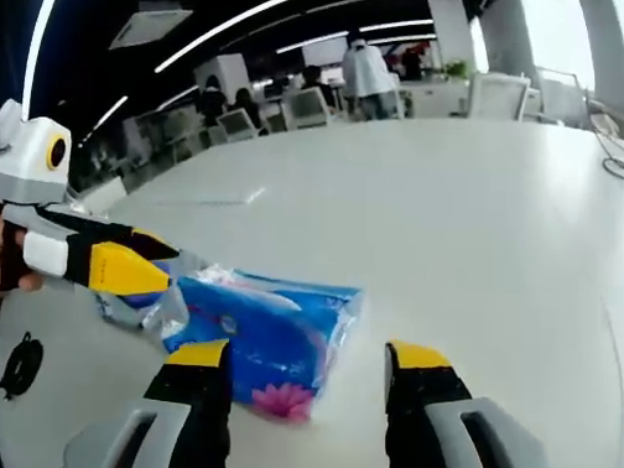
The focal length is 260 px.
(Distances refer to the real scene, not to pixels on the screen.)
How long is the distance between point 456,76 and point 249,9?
3245 millimetres

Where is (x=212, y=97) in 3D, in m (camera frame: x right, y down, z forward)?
(-1.370, -1.898, 3.090)

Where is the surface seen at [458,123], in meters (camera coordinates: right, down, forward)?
(0.422, -0.314, 0.617)

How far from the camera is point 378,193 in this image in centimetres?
34.1

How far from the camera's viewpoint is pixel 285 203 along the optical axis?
0.379 m

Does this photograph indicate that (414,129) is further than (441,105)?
No

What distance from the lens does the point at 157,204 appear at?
1.842 ft

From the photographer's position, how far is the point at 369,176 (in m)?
0.399

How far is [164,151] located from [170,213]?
5.205m

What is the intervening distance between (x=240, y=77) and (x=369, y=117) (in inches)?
132.99

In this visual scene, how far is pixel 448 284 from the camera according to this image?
183mm

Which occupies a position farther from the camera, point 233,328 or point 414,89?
point 414,89

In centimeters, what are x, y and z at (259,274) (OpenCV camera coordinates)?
(-5.1, 3.9, 24.9)

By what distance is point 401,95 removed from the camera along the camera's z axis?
2442 millimetres

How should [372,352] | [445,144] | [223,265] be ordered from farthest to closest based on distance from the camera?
1. [445,144]
2. [223,265]
3. [372,352]

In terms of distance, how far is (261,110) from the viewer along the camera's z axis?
3.472m

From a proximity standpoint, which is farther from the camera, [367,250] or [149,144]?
[149,144]

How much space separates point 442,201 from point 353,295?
185mm

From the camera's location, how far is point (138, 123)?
4151 millimetres

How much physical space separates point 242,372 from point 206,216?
1.051 ft

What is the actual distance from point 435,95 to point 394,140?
2468mm

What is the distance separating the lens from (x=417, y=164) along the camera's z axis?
15.91 inches

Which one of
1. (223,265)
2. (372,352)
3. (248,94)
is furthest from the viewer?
(248,94)
